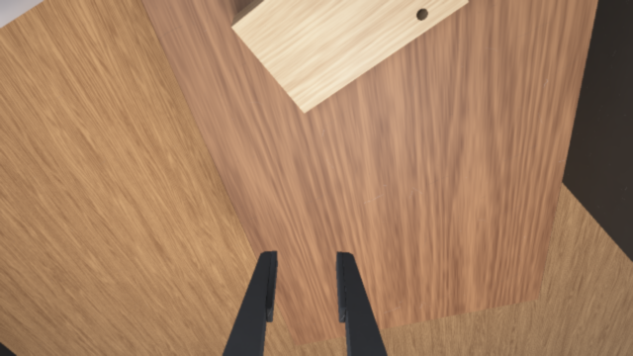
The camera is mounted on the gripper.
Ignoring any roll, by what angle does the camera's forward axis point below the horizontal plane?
Approximately 52 deg.

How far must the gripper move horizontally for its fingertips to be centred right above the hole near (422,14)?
Approximately 14.7 centimeters.

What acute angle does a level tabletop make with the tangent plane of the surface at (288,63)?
Approximately 0 deg.

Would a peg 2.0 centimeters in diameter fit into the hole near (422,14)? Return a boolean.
False

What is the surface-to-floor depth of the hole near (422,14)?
Approximately 2.2 centimeters.

